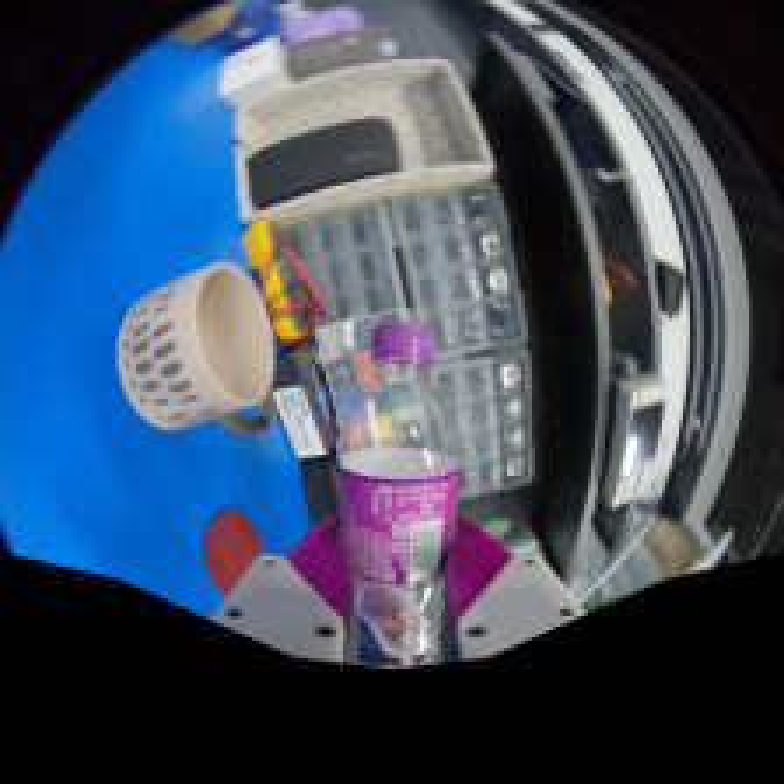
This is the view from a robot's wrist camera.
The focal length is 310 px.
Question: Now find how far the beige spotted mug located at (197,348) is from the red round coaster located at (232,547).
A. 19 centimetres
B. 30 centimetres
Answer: A

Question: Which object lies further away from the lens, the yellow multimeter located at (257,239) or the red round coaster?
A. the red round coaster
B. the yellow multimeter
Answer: B

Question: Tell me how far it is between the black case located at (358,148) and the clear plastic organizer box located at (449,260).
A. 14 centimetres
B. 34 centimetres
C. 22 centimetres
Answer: C

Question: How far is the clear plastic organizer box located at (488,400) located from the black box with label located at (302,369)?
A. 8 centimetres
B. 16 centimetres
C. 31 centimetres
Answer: C

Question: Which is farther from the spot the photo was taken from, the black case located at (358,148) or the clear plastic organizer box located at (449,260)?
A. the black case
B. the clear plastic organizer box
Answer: B

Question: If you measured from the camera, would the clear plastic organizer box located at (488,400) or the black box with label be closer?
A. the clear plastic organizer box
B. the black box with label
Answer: B

